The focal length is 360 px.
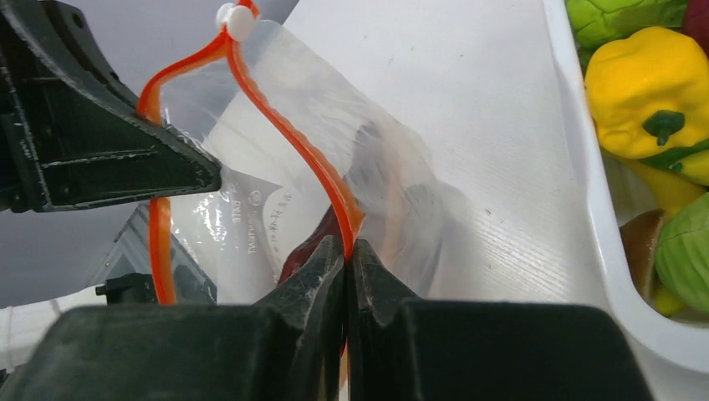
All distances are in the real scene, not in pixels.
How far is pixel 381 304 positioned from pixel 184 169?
0.509 feet

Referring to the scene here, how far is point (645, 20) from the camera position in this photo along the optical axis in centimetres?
25.9

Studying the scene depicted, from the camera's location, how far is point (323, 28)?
623 millimetres

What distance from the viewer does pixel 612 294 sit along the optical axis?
0.22 m

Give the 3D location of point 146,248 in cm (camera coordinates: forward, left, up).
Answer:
(65.3, 37.3, -9.0)

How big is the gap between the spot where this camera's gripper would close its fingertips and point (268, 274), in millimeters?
69

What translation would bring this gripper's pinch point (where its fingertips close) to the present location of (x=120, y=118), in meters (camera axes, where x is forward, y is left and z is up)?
(0.027, 0.111, 0.058)

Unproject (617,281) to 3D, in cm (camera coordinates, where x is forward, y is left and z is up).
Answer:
(22.0, -16.4, -5.1)

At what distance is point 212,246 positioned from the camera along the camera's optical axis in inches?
7.78

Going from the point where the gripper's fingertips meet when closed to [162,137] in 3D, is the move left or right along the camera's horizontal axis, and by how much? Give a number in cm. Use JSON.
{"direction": "left", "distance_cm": 9.6}

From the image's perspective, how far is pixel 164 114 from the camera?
192 mm

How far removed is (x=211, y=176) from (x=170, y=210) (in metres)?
0.03

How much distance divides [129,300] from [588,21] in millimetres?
537

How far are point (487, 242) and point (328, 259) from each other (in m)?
0.33

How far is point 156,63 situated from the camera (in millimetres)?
615

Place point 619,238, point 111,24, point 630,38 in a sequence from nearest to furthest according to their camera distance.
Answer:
1. point 619,238
2. point 630,38
3. point 111,24

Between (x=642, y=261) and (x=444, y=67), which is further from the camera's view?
(x=444, y=67)

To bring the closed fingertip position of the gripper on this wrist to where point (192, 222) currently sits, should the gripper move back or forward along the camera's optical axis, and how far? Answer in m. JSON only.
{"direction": "forward", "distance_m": 0.050}

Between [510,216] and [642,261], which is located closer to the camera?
[642,261]

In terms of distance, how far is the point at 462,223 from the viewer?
41.7cm

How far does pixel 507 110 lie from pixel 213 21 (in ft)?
1.70

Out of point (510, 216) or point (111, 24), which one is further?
point (111, 24)

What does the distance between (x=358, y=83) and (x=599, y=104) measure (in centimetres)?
36.5

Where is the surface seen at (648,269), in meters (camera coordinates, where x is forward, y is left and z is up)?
(0.263, -0.219, -0.052)

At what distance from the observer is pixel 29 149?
0.17m

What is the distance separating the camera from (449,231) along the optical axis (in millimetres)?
421

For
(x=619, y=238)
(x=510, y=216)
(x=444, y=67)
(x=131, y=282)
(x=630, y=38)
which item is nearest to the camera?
(x=619, y=238)
